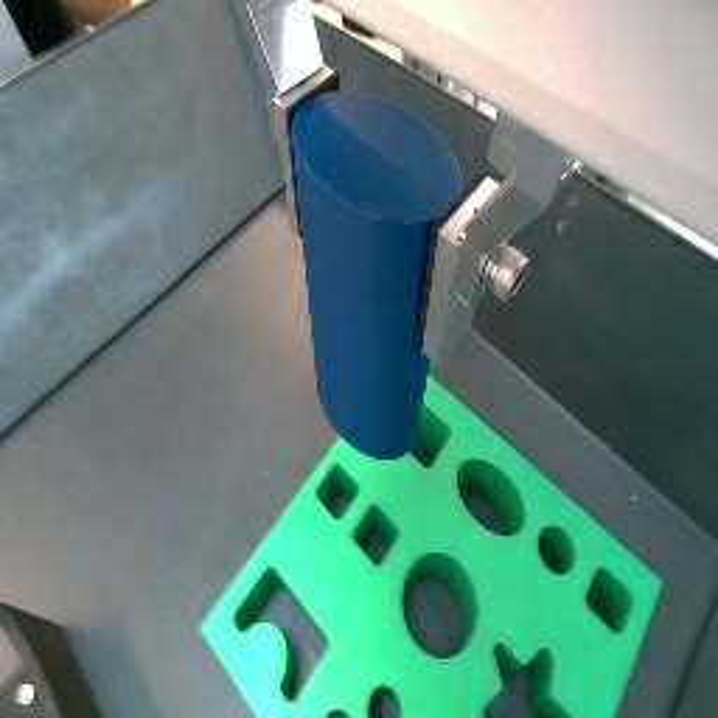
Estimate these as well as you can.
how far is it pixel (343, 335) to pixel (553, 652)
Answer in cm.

25.1 centimetres.

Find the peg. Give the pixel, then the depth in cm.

(368, 276), 12.3 centimetres

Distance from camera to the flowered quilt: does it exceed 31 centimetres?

Not in this picture.

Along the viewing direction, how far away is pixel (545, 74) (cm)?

6.9 centimetres.

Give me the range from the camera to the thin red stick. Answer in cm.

Thin red stick not visible.

